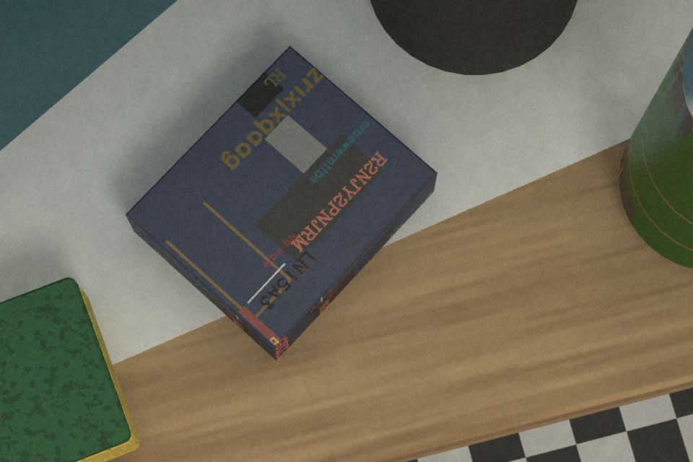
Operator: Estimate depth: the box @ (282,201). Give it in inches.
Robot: 21.9 inches
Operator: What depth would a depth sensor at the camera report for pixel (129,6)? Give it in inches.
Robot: 22.6 inches
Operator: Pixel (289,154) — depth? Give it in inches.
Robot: 22.1 inches
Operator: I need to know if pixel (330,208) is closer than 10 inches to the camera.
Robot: No
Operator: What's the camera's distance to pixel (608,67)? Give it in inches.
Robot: 23.5 inches
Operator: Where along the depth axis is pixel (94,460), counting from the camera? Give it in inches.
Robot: 21.6 inches
